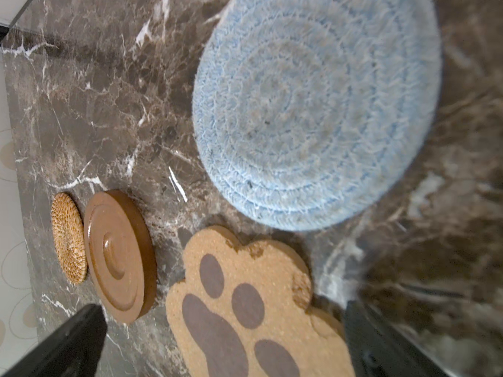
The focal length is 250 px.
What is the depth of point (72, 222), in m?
0.289
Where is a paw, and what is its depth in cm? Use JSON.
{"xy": [246, 318], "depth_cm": 13.2}
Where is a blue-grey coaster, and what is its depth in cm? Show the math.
Location: (316, 95)
Endpoints: (193, 92), (439, 92)
Span in the image = 439 − 193 = 246 px
Actual span ≈ 10.5 cm
Distance from the camera = focal length × actual span ÷ span in the image = 250 × 10.5 ÷ 246 = 10.7 cm
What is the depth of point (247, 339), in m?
0.133
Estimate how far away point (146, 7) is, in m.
0.168
